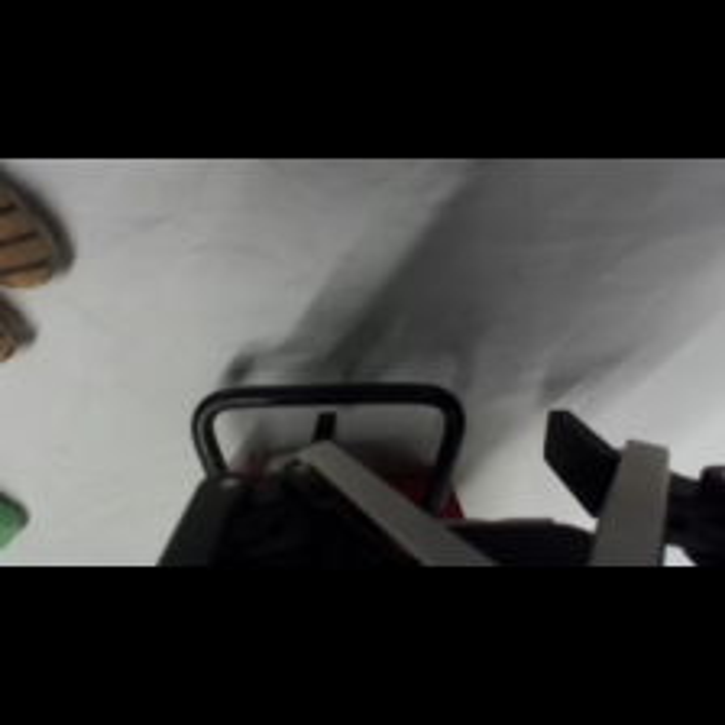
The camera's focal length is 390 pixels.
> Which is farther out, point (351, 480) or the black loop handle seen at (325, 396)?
The black loop handle seen at (325, 396)
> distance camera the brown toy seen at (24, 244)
127 mm
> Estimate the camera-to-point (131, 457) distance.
185 mm
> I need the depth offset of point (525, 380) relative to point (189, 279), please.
24 mm
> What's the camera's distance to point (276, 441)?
183 mm
